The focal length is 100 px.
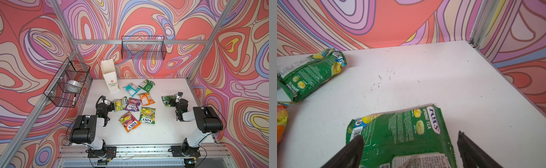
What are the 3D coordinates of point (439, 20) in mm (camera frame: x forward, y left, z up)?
(364, -99, 217)

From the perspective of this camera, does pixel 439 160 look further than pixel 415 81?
No

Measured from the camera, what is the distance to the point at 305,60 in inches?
10.38

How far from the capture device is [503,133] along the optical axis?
167mm

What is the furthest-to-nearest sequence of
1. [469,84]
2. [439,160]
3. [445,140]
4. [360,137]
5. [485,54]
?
1. [485,54]
2. [469,84]
3. [445,140]
4. [439,160]
5. [360,137]

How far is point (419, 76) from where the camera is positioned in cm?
25.9

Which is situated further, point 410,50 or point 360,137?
point 410,50

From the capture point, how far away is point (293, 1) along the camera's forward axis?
29.8cm

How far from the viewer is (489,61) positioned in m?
0.30

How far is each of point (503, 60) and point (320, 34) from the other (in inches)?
24.89

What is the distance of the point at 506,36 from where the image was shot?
0.986ft

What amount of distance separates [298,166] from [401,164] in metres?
0.16

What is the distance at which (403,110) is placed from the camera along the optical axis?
0.646ft

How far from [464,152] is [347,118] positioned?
0.19 m

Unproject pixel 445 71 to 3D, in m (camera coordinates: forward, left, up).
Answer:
(0.271, -0.090, 0.031)

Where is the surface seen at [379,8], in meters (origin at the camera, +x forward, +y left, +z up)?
(0.329, 0.105, 0.235)

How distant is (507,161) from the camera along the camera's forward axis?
142mm

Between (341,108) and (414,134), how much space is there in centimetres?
16.1

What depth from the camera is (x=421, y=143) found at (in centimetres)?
12.8

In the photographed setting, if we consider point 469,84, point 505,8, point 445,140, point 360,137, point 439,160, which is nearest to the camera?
point 360,137

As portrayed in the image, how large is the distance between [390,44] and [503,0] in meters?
0.38
